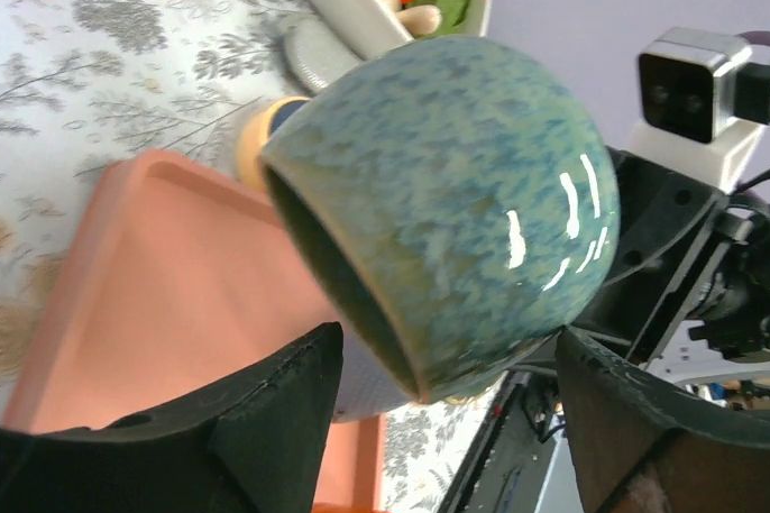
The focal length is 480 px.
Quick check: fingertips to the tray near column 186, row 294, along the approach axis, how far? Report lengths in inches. Roughly 4.1 inches.
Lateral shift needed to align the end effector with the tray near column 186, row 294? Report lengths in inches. 6.6 inches to the left.
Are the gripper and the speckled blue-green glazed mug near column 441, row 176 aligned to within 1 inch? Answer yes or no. No.
